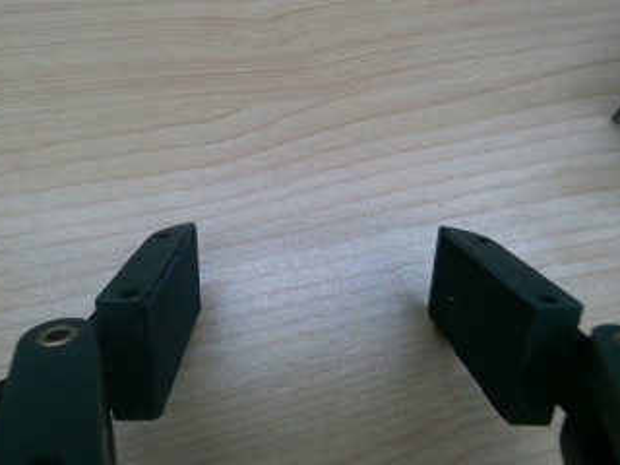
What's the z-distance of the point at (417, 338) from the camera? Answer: Roughly 11.0 centimeters
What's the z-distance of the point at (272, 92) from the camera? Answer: Roughly 14.9 centimeters
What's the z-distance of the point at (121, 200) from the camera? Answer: Roughly 12.2 centimeters
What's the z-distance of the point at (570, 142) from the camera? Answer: Roughly 14.6 centimeters
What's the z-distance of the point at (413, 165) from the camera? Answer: Roughly 13.7 centimeters
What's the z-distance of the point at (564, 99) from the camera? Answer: Roughly 15.7 centimeters
